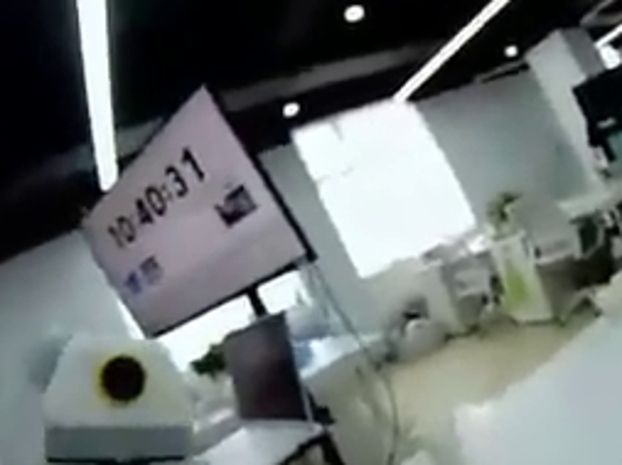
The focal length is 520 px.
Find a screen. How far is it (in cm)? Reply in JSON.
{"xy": [190, 217], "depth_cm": 100.2}
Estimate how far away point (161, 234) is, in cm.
107.9
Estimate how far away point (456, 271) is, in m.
4.731
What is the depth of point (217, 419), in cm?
226.3
